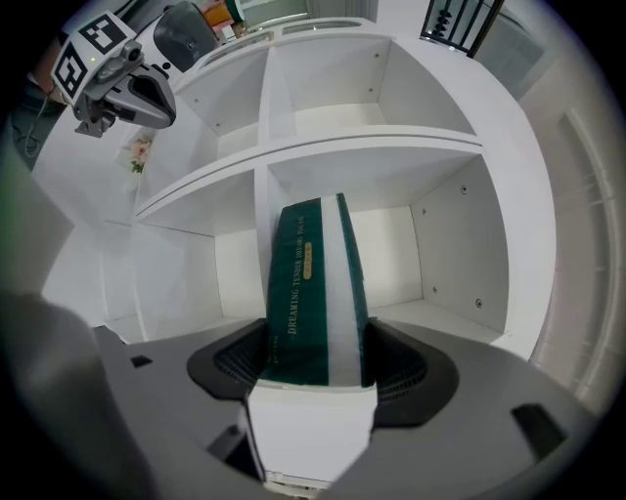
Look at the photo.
The depth of the pack at <313, 292> is 3.6 inches.
Along the camera's viewing axis, the spot at <201, 326> is 12.5 inches out.
Seen from the camera, the spot at <195, 249> lies at a depth of 13.2 inches.
Weighing the spot at <355, 330> against the spot at <252, 208> for camera distance, the nearer is the spot at <355, 330>.
